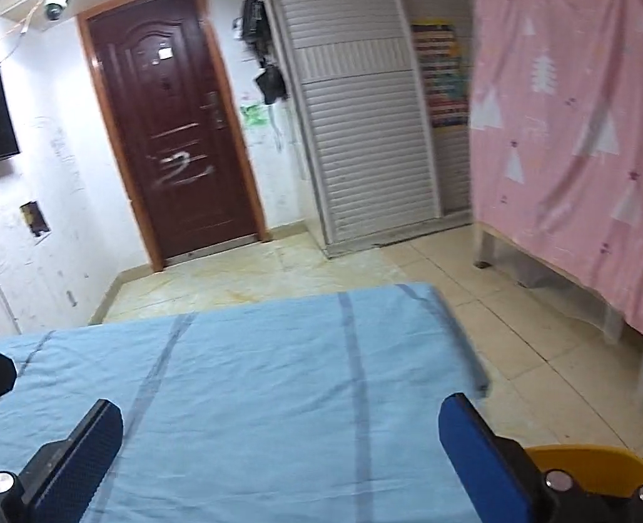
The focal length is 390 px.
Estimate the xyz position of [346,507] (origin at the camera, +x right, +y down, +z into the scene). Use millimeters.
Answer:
(16, 123, 165)

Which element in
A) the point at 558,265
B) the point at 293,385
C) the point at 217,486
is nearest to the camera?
the point at 217,486

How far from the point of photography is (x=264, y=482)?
187 millimetres

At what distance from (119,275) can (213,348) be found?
2698mm

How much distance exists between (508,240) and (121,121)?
8.122ft

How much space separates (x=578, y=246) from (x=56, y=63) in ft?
10.263

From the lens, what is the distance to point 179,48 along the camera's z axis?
87.51 inches

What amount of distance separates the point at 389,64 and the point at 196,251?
6.158ft

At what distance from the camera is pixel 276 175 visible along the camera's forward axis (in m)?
2.677

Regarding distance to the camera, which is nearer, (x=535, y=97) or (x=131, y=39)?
(x=535, y=97)

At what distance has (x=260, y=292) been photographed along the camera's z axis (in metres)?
2.089

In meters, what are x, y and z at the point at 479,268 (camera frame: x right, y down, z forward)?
(0.831, 0.022, 1.900)

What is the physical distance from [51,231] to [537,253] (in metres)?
2.391

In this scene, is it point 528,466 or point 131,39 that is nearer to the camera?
point 528,466

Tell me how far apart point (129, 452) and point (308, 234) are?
2.565 m

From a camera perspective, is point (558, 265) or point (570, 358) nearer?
point (570, 358)

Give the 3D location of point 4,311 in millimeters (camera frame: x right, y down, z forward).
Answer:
(-1281, 176, 1162)

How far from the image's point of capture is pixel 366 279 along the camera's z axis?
2013 mm

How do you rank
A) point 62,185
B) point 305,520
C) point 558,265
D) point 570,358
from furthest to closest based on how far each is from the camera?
point 62,185 → point 558,265 → point 570,358 → point 305,520

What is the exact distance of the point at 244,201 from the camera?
271.3cm

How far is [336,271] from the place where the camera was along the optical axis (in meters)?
2.163

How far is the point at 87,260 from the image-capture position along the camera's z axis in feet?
7.056

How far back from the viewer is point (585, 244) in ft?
3.723
